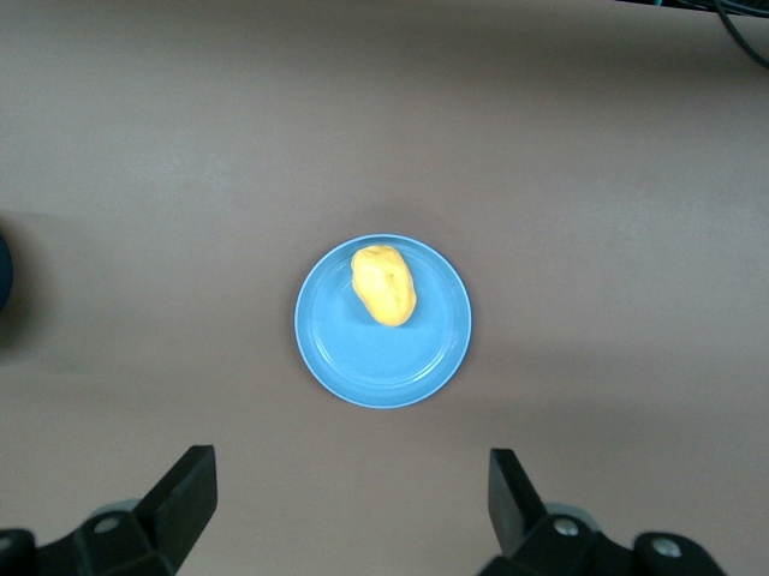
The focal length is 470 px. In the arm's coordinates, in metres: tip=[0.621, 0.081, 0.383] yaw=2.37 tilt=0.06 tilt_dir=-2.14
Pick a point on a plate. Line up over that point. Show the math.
Plate: pixel (375, 365)
Going straight down, the gripper lands at: (379, 322)
Offset right in the image ≈ -0.005 m
Offset up in the image ≈ -0.051 m
Image right, in the arm's axes = (cos(yaw), sin(yaw)) = (cos(2.37), sin(2.37)) = (-0.717, 0.697)
Image up, in the arm's axes = (-sin(yaw), cos(yaw)) = (-0.697, -0.717)
Move = offset right × image right + offset up × image up = -0.005 × (-0.717, 0.697) + (-0.051) × (-0.697, -0.717) = (0.039, 0.033) m
Goal = tip + move = (0.621, 0.081) + (0.039, 0.033) = (0.660, 0.114) m
Length of the move = √(0.039² + 0.033²) = 0.051 m
Lined up already (within 0.02 m)? 0.051 ≥ 0.02, so no
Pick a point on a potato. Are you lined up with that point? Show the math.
Potato: pixel (382, 282)
Going straight down, the gripper lands at: (379, 322)
Offset right in the image ≈ 0.006 m
Offset up in the image ≈ 0.048 m
Image right, in the arm's axes = (cos(yaw), sin(yaw)) = (cos(2.37), sin(2.37)) = (-0.717, 0.697)
Image up, in the arm's axes = (-sin(yaw), cos(yaw)) = (-0.697, -0.717)
Move = offset right × image right + offset up × image up = 0.006 × (-0.717, 0.697) + 0.048 × (-0.697, -0.717) = (-0.038, -0.030) m
Goal = tip + move = (0.621, 0.081) + (-0.038, -0.030) = (0.583, 0.051) m
Length of the move = √((-0.038)² + (-0.030)²) = 0.048 m
Lined up (within 0.02 m)? 0.048 ≥ 0.02, so no
